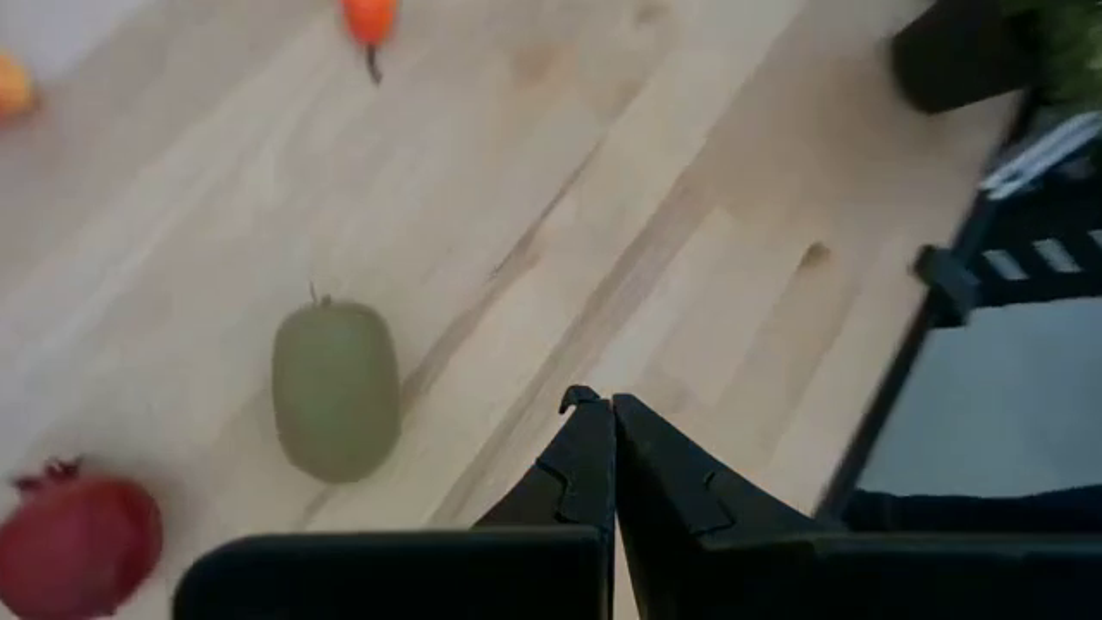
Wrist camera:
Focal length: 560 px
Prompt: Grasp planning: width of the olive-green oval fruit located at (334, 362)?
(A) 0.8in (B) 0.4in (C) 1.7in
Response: C

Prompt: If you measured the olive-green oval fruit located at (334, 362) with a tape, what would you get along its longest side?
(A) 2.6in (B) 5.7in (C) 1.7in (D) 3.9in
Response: A

